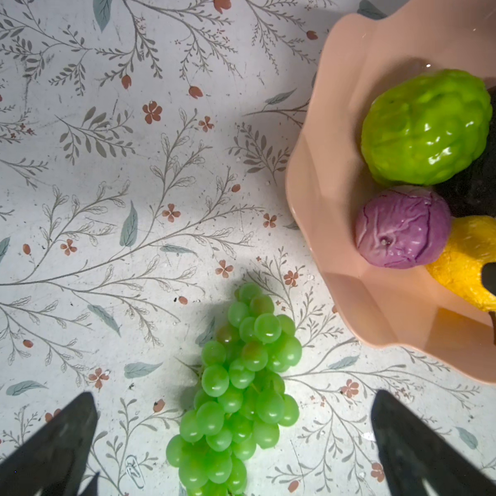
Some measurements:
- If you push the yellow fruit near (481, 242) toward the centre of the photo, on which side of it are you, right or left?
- Right.
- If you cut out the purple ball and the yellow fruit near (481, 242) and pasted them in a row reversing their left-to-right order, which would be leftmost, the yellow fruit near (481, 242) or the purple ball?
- The yellow fruit.
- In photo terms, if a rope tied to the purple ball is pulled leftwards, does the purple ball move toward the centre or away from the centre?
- Toward the centre.
